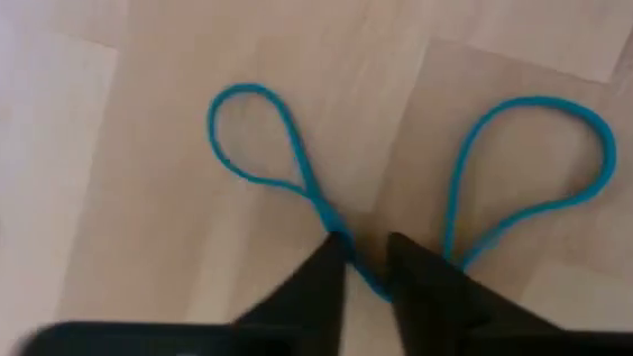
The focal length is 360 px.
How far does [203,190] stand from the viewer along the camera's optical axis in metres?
0.086

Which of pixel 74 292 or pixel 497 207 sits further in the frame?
pixel 74 292

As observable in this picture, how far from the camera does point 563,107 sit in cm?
7.2

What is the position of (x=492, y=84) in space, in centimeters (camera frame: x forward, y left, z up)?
(7.1, -3.5, 1.8)

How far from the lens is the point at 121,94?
0.285ft

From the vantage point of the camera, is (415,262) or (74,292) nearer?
(415,262)

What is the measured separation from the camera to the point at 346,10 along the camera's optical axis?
7.5 cm

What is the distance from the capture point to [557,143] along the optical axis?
0.070 metres

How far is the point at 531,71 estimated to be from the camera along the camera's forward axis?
70 millimetres

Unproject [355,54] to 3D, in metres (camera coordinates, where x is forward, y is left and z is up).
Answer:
(0.076, -0.008, 0.026)

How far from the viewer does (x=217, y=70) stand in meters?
0.082

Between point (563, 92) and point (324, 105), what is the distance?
0.047 m

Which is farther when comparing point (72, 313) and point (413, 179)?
point (72, 313)

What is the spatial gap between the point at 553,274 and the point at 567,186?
0.058 ft

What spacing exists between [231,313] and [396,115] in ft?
0.203

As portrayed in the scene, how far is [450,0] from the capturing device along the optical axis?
0.071 meters

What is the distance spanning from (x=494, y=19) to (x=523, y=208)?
1.50 inches
